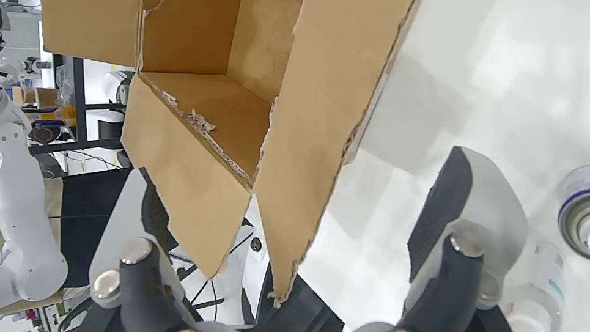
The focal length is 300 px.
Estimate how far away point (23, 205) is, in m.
0.565
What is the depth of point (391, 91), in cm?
33.0
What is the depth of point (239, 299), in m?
1.727
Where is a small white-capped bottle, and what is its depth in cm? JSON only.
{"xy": [535, 307], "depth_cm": 17.8}
